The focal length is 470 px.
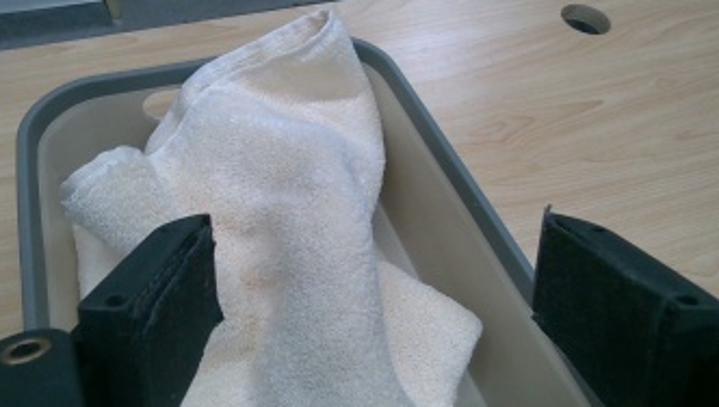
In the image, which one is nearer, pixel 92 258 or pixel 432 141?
pixel 92 258

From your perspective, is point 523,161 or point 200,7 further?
point 200,7

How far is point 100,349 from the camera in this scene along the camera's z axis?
6.3 centimetres

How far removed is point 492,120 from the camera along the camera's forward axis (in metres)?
0.38

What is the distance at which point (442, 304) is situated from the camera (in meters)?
0.22

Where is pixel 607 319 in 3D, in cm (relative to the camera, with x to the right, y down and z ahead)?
(4.1, 1.9, 8.0)

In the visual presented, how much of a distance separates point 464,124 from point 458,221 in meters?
0.16

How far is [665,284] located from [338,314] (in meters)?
0.11

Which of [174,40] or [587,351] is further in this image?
[174,40]

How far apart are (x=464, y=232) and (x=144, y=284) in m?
0.18

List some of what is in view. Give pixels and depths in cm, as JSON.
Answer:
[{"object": "grey tub", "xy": [475, 206], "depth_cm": 22.5}, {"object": "cream towel", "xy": [291, 226], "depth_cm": 18.8}]

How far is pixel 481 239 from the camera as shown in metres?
0.22

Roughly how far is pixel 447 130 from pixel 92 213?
26.7 centimetres

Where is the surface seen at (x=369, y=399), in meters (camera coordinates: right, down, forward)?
(0.003, 0.065, 0.154)

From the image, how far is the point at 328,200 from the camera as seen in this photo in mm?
191

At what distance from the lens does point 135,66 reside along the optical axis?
370 millimetres

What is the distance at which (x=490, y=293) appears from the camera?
0.735 feet

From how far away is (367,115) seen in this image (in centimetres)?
27.3
